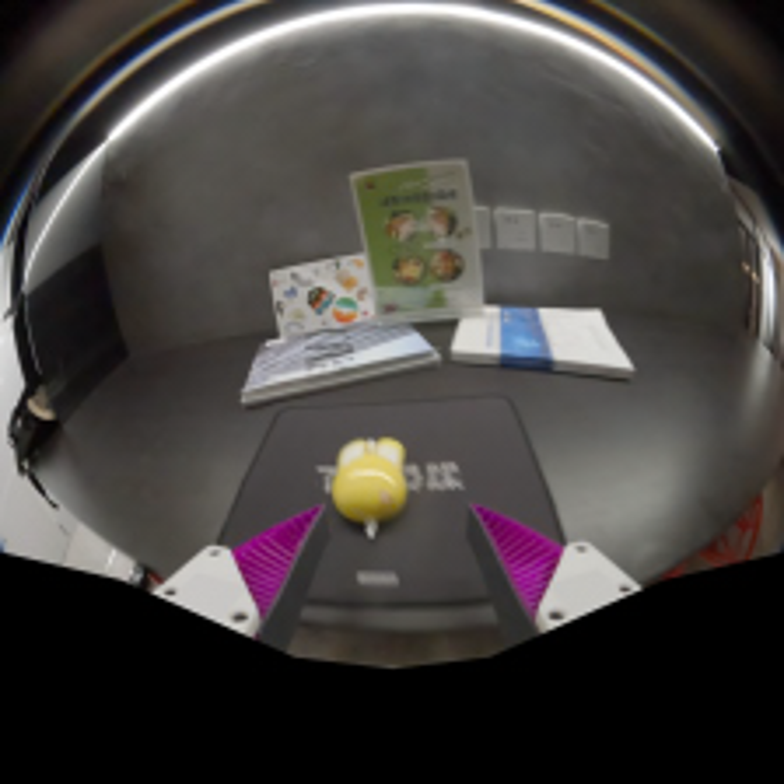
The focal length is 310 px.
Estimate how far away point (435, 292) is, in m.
0.570
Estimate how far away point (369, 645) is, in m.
0.738
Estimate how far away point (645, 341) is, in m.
0.486
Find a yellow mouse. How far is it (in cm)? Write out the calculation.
Pixel: (369, 484)
Edges: (334, 488), (404, 488)
Size in the image = 404 - 334 = 70 px
Real size ≈ 5.5 cm
Depth = focal length · real size / size in the image = 310 · 5.5 / 70 = 24.4 cm
